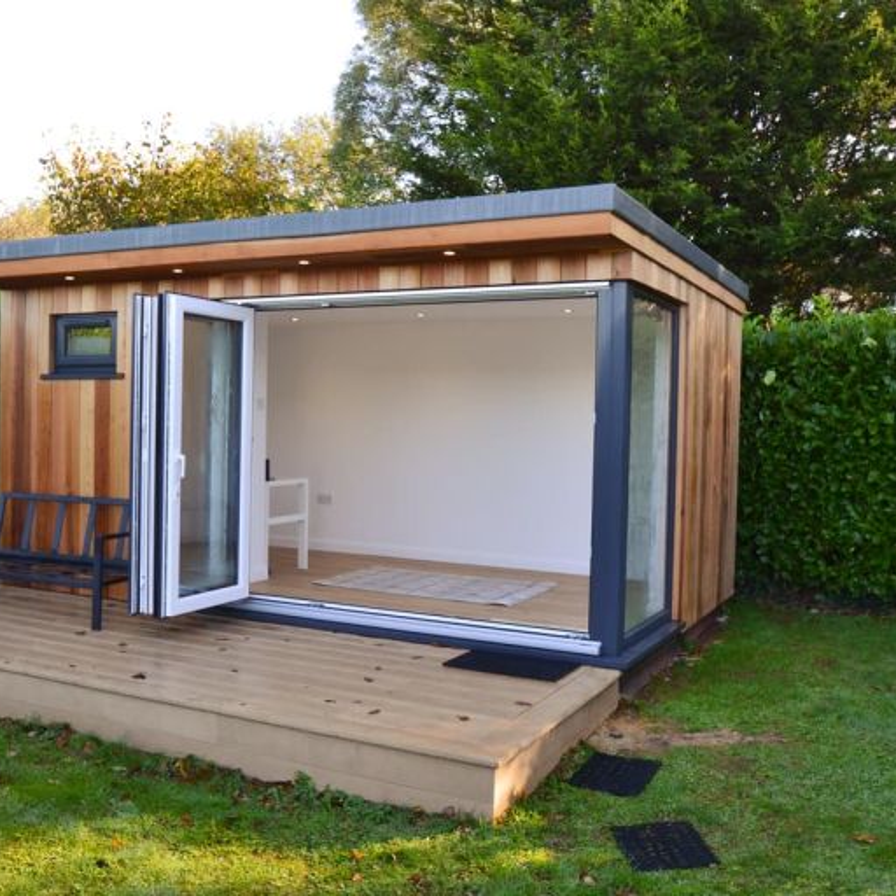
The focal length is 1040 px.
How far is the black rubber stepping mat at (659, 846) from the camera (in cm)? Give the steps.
Edge pixels: (612, 829), (718, 862)
True size ≈ 36.2 cm
Size in the image = √((718 − 612)² + (862 − 829)²) = 111 px
Depth = focal length × true size / size in the image = 1040 × 36.2 / 111 = 339.2 cm
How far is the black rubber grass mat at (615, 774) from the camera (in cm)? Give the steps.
Edge pixels: (576, 769), (653, 779)
True size ≈ 30.0 cm
Size in the image = √((653 − 576)² + (779 − 769)²) = 78 px
Depth = focal length × true size / size in the image = 1040 × 30.0 / 78 = 400.0 cm
